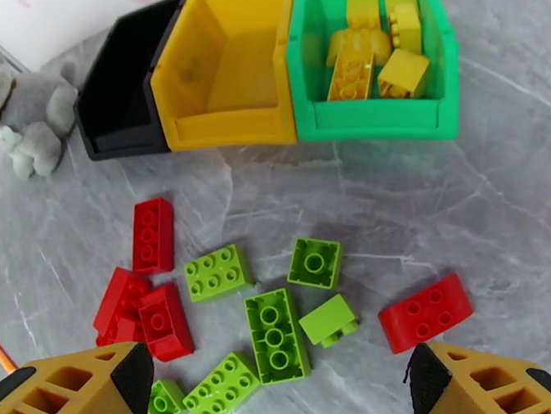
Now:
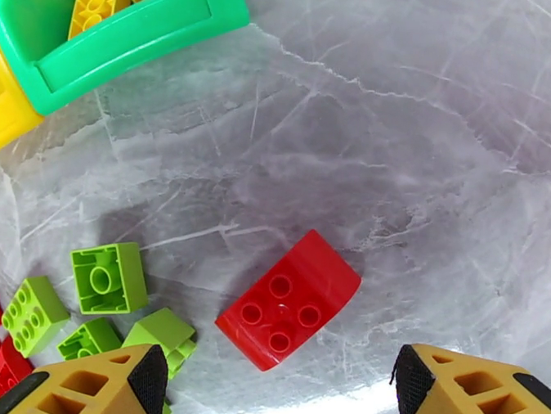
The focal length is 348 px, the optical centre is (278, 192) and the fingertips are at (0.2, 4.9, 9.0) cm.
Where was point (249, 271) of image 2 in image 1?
[410, 288]
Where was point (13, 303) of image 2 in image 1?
[209, 257]
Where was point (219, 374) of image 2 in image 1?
[361, 353]
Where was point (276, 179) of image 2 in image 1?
[443, 238]
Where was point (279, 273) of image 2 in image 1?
[437, 289]
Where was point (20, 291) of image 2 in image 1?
[224, 251]
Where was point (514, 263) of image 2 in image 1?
out of view
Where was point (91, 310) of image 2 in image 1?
[297, 280]
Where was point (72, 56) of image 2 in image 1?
[340, 112]
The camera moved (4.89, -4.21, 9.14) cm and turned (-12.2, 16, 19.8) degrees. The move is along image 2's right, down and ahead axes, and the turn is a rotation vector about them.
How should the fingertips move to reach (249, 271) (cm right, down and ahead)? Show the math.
In image 1: (410, 288)
Lens distortion: small
With the camera's turn undone = (410, 288) rotated by (12.2, -16, -19.8) degrees = (317, 179)
Parallax in y = 179 - 271 = -92 px
Pixels from centre = 179 - 192 = -13 px
Depth = (focal length * move down - pixels from centre * move ahead) / parallax = (348 * (-4.21) - (-13) * 9.14) / (-92) = (-1465.08 - (-118.82)) / (-92) = -1346.26 / (-92) = 14.6 cm
Right of the camera = (x - centre x) * depth / focal length = (249 - 278) * 14.6 / 348 = -1.2 cm
Down from the camera = (y - centre y) * depth / focal length = (271 - 192) * 14.6 / 348 = 3.3 cm
Offset = (right, down, depth) - fingertips = (-1.2, 3.3, 14.6) - (0.2, 4.9, 9.0) = (-1.4, -1.6, 5.6) cm
Between the fingers? no
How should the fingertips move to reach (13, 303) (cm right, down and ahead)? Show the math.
In image 1: (209, 257)
Lens distortion: too large to triangulate
Estimated depth: about 14.7 cm
Right of the camera: about -15.7 cm
Down from the camera: about 6.6 cm
Offset = (right, down, depth) - fingertips = (-15.7, 6.6, 14.7) - (0.2, 4.9, 9.0) = (-15.9, 1.7, 5.7) cm
Between the fingers? no
